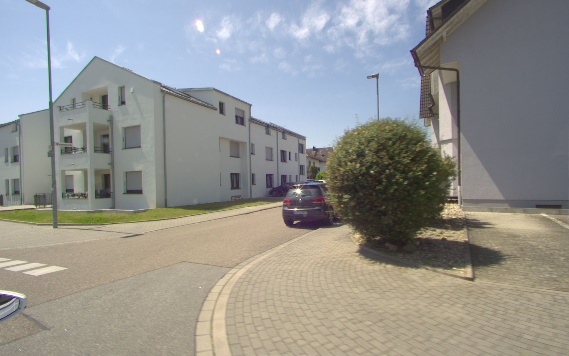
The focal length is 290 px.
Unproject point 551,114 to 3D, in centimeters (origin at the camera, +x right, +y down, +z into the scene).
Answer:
(992, -247, 1084)

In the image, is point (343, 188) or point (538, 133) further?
point (538, 133)

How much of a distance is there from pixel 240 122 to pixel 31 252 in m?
22.2

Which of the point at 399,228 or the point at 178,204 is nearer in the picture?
the point at 399,228

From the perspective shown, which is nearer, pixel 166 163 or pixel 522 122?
pixel 522 122

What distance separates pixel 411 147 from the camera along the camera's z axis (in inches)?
212

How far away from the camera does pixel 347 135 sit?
18.5ft

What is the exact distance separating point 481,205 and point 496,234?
17.4 ft

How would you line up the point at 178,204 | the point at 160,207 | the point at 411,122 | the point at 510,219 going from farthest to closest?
the point at 178,204 > the point at 160,207 > the point at 510,219 > the point at 411,122

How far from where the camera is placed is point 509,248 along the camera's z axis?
19.6 feet

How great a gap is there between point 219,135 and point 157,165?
6.84m

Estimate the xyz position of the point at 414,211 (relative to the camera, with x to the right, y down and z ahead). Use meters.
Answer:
(2.35, 0.50, 5.30)

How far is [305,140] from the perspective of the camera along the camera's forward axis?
135ft

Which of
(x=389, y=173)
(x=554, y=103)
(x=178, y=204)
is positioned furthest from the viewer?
(x=178, y=204)

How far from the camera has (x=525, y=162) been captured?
11.2 meters

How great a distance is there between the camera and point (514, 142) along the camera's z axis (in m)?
11.4

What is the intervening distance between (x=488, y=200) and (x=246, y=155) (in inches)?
799

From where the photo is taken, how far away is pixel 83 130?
70.0ft

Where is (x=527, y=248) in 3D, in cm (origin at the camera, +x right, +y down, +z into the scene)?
(497, 129, 597)

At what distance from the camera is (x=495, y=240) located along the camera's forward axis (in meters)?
6.81

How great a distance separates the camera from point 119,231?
393 inches

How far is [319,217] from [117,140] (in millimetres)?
16479

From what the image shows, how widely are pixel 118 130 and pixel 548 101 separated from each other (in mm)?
22912
